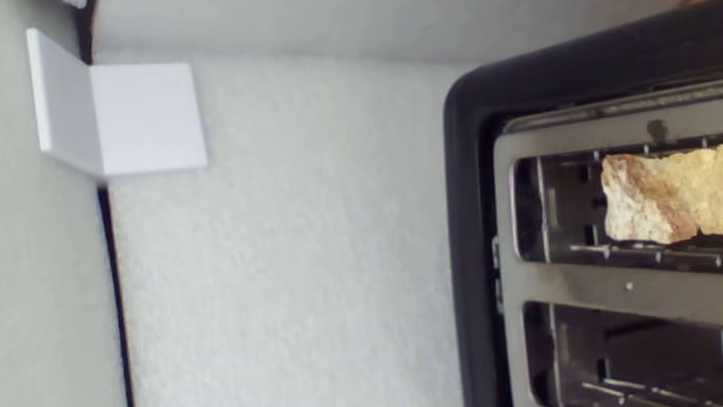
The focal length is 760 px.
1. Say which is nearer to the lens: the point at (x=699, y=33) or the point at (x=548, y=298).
point at (x=699, y=33)
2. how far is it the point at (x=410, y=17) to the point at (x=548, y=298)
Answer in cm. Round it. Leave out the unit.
25
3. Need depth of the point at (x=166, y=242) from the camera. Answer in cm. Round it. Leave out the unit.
47
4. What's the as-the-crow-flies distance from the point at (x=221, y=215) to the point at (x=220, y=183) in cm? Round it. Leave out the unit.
2
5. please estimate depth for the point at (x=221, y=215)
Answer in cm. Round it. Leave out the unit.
49
